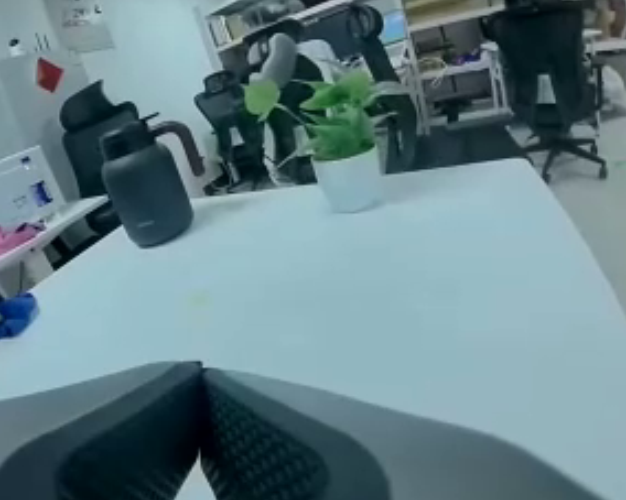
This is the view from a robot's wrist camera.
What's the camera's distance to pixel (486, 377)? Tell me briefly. I'd say 235 mm.
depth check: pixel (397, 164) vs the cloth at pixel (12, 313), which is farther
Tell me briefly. I think pixel (397, 164).
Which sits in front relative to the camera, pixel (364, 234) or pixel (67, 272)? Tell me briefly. Pixel (364, 234).
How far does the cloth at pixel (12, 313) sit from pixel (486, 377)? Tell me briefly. approx 598 mm
